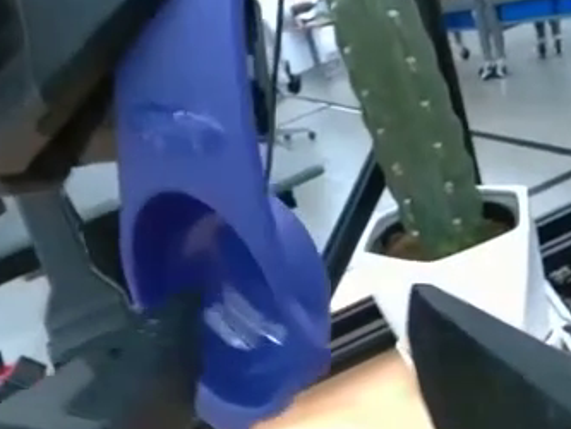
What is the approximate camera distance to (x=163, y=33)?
0.09 meters

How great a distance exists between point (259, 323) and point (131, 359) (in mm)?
37

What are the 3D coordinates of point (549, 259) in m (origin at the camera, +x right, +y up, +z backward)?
(0.267, -0.047, -0.578)

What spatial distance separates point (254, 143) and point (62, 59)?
4.0 cm

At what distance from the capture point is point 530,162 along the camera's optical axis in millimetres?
2778

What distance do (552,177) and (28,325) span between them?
2650 millimetres

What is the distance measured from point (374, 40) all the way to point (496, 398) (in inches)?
13.70

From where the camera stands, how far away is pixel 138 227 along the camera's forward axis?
10.5 centimetres

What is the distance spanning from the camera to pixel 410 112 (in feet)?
1.31

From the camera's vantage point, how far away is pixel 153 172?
0.10m

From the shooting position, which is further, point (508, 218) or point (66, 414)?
point (508, 218)

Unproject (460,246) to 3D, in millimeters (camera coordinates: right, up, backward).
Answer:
(130, -24, -422)

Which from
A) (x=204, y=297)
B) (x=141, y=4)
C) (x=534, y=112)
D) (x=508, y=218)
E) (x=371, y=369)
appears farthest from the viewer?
(x=534, y=112)

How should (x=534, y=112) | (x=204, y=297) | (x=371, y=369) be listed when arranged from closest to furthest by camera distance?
(x=204, y=297) → (x=371, y=369) → (x=534, y=112)

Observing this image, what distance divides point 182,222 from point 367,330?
0.47m

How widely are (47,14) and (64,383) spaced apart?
6.7cm

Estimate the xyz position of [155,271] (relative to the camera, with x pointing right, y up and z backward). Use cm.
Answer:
(-2.6, -1.2, -11.1)

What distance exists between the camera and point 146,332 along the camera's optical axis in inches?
3.27

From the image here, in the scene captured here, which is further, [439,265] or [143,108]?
[439,265]

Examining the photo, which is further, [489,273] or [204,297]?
[489,273]

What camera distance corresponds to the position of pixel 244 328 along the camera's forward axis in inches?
4.30

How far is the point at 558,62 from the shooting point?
420.1 cm

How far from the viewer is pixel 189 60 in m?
0.09
